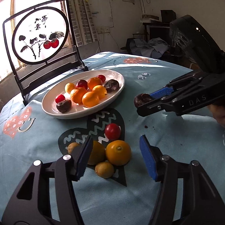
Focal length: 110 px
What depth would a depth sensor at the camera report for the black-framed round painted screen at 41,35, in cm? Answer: Around 30.6 cm
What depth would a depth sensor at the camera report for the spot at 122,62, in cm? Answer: Around 46.5 cm
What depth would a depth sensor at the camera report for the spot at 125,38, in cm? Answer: Around 122.6 cm
